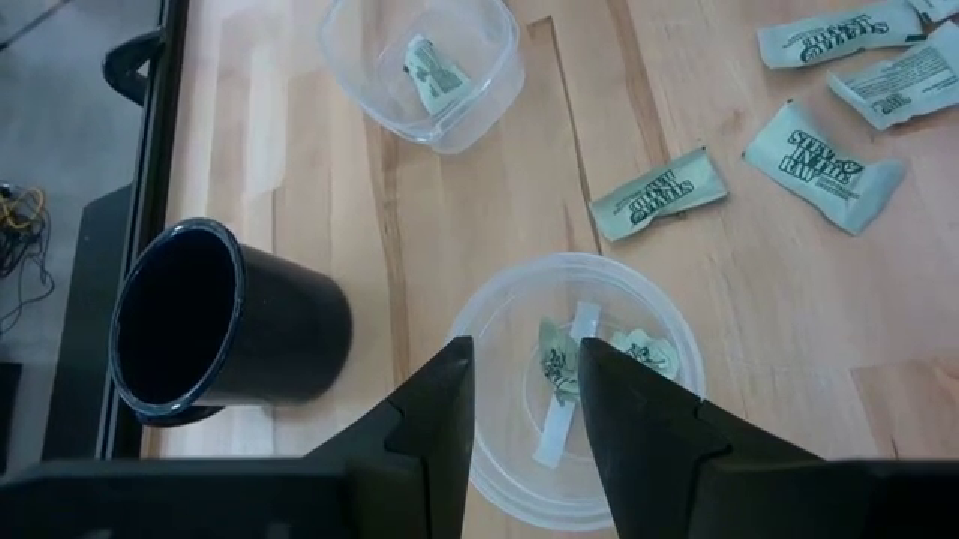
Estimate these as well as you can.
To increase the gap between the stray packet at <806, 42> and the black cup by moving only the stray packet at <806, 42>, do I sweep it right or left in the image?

right

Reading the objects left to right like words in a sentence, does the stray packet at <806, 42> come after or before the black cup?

after

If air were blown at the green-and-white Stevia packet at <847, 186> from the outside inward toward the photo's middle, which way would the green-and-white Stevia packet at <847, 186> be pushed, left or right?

left

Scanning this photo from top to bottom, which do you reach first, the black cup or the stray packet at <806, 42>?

the stray packet

